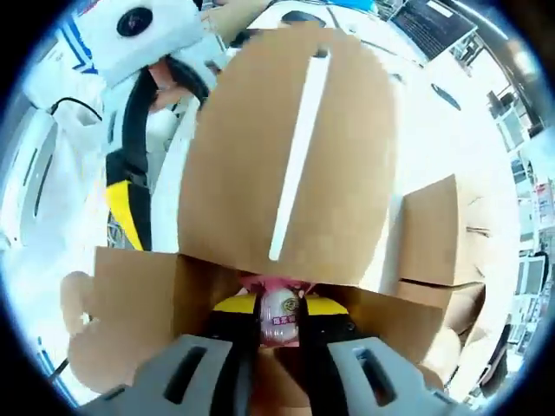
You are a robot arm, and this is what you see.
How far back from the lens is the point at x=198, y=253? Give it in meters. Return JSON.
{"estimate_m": 0.079}
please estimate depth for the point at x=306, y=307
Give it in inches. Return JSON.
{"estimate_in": 3.5}
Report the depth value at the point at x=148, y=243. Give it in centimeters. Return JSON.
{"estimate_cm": 9.2}
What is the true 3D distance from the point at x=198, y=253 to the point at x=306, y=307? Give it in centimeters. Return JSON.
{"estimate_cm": 6.4}
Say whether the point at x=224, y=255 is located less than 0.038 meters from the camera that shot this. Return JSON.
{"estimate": false}
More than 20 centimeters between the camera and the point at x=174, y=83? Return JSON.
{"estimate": false}
